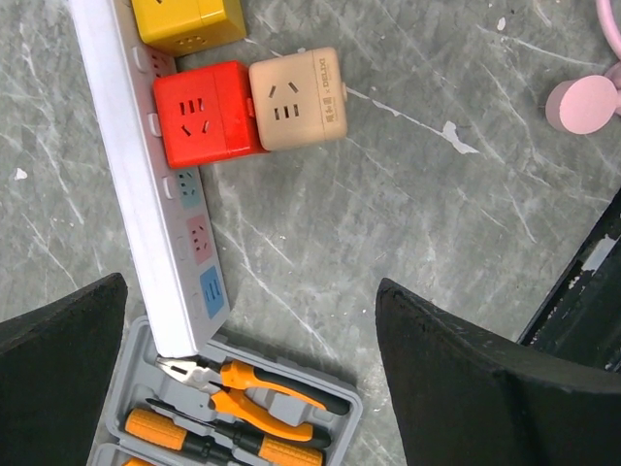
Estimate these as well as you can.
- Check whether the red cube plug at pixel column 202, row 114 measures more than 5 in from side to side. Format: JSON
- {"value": false}
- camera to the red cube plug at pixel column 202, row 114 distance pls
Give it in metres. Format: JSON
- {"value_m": 0.267}
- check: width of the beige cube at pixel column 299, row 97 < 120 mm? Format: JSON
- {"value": true}
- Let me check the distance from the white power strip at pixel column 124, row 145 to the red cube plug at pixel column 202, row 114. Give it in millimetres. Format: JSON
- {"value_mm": 53}
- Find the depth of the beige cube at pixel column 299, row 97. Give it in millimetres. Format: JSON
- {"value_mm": 265}
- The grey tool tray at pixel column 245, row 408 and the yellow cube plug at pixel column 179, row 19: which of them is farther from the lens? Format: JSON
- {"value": "grey tool tray"}
